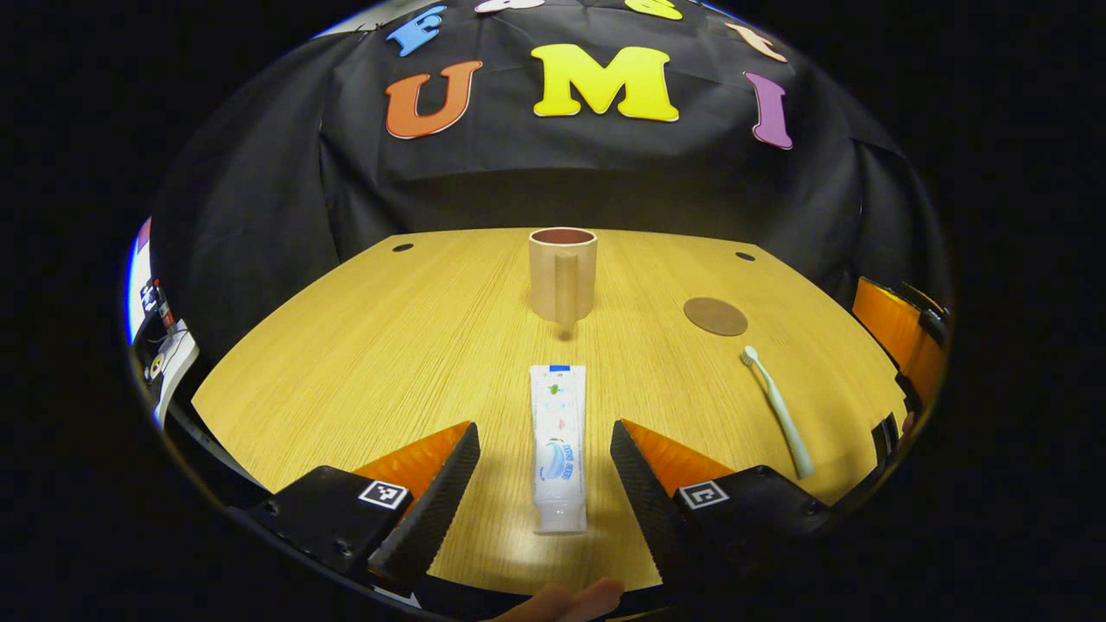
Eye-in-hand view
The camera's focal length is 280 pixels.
**Is the beige cup more than 5 cm wide from edge to edge?**
yes

**what move in the camera's directions, left/right, up/down and forward/back, gets the beige cup at 574,296 to where the round brown coaster at 712,314 is?**
right by 19.2 cm; down by 1.7 cm; forward by 5.6 cm

